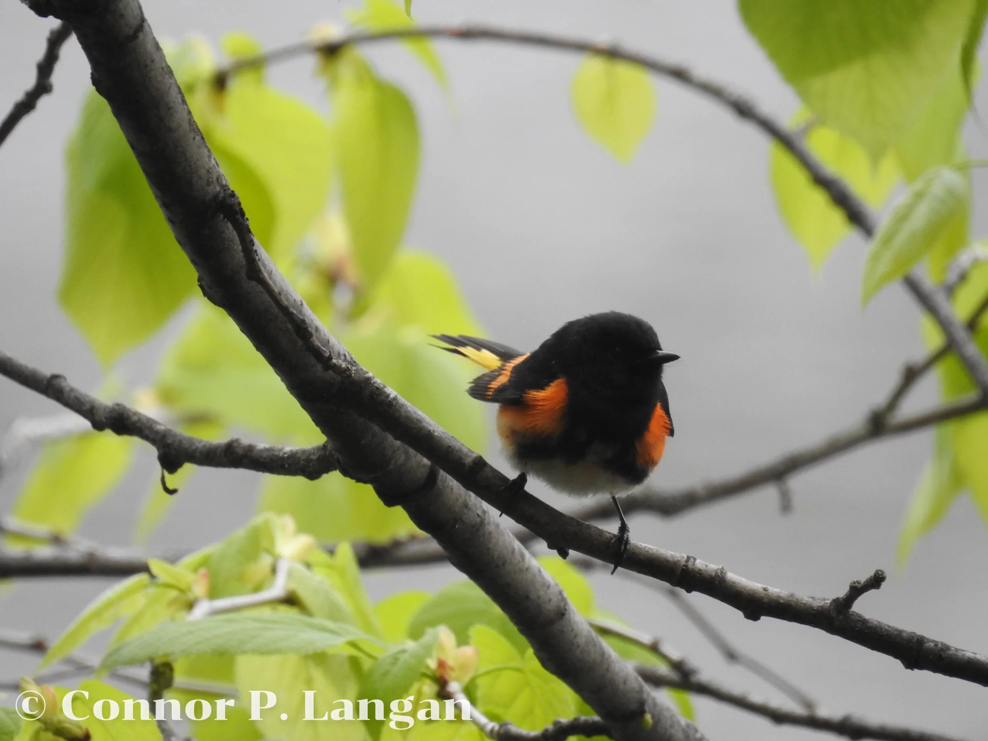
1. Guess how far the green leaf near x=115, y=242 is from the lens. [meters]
The green leaf near x=115, y=242 sits about 0.374 meters away.
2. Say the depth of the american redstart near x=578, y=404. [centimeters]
I'd estimate 41.5 centimeters.
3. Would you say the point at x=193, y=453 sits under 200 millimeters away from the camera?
No
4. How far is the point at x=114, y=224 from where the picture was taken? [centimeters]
I'd estimate 37.2 centimeters.
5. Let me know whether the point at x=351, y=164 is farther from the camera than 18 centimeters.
Yes
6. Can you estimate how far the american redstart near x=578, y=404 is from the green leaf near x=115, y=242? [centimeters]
About 14.5 centimeters, straight-line.
